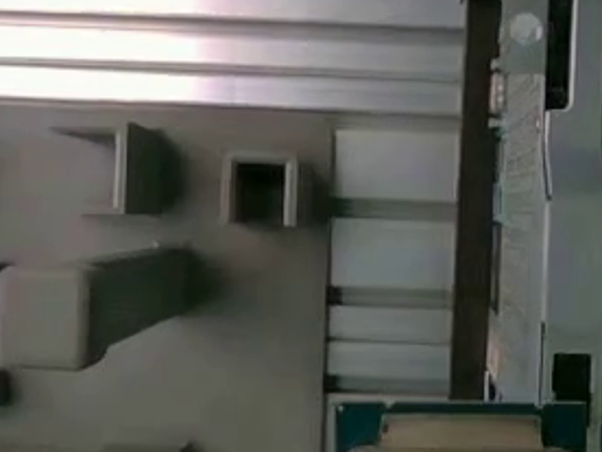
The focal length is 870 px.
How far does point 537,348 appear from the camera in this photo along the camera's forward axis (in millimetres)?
222

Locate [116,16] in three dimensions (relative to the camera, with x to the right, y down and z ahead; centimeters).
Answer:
(-8.3, -9.6, 40.5)

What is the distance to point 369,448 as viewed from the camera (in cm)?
15.3

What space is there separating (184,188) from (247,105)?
0.047 meters

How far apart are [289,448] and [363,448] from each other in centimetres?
24.8

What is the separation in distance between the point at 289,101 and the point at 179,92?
0.050 meters

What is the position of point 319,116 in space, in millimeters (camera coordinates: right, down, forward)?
(9, -49, 392)

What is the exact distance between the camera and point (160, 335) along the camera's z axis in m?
0.399

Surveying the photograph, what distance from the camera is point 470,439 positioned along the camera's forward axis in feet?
0.499

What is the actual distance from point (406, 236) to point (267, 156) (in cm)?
7.9

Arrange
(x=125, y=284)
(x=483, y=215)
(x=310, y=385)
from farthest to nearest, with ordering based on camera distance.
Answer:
(x=310, y=385)
(x=483, y=215)
(x=125, y=284)

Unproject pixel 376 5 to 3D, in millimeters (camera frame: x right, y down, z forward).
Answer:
(34, -100, 390)

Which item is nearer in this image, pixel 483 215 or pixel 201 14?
pixel 483 215

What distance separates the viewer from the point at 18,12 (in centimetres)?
41.1

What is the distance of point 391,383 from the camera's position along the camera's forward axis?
39.5 cm

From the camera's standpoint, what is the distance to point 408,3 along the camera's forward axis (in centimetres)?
38.8

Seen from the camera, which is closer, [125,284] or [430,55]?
[125,284]

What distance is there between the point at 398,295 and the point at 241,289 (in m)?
0.070

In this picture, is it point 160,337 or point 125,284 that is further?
point 160,337

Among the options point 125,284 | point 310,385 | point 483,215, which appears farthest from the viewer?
point 310,385

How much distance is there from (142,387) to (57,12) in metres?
0.175

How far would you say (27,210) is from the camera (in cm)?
40.4

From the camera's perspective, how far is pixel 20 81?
0.411 metres
